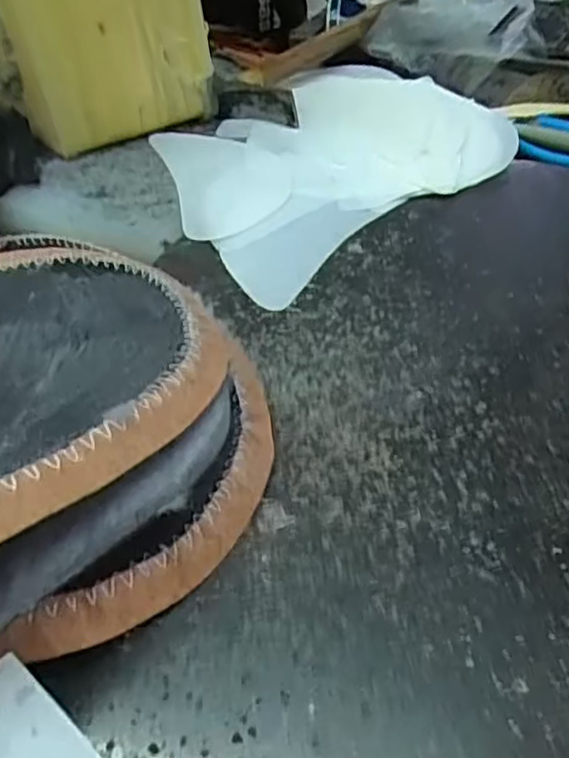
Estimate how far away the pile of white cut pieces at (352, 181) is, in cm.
44.9
